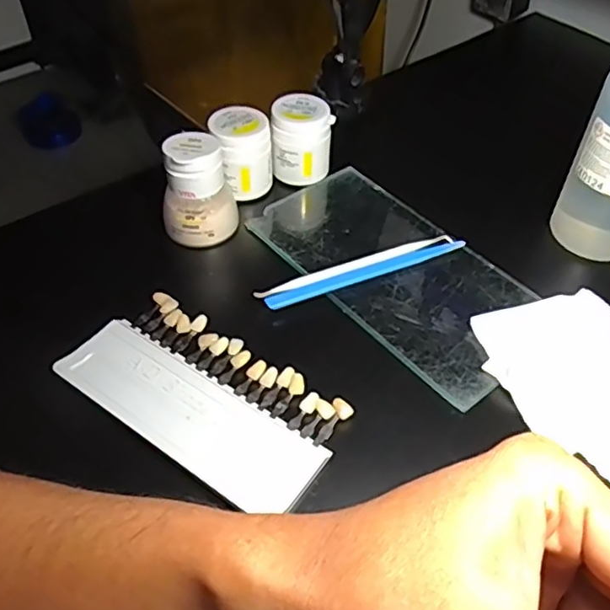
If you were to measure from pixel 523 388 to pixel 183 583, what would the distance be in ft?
0.740

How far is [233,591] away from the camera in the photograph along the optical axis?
0.176 m

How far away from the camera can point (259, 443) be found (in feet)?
1.059

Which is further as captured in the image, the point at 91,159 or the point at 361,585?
the point at 91,159

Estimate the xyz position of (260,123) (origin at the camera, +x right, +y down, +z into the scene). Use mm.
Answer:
(-30, -125, 426)

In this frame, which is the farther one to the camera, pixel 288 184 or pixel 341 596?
pixel 288 184

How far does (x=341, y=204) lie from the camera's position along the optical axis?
45.4 centimetres

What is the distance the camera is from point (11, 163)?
826 mm

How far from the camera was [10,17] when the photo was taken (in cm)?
89.2

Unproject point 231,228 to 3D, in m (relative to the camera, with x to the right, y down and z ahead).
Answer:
(-0.050, -0.051, 0.418)

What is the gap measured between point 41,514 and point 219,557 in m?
0.070

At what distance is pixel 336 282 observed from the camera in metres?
0.389

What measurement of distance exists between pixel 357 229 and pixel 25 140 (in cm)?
56.9

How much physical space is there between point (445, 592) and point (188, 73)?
0.683 meters

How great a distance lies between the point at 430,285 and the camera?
0.393 metres

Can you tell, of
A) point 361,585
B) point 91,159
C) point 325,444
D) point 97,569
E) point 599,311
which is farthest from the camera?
point 91,159

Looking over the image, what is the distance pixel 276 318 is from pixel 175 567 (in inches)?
8.21

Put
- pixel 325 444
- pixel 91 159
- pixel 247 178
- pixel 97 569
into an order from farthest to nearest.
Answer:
pixel 91 159, pixel 247 178, pixel 325 444, pixel 97 569

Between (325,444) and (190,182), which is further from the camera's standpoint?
(190,182)

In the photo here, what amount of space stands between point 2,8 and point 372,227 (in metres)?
0.749

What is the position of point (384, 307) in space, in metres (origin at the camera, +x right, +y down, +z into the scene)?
(0.049, 0.002, 0.382)

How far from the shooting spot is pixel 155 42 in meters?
0.717

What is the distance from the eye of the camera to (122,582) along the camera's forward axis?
190mm
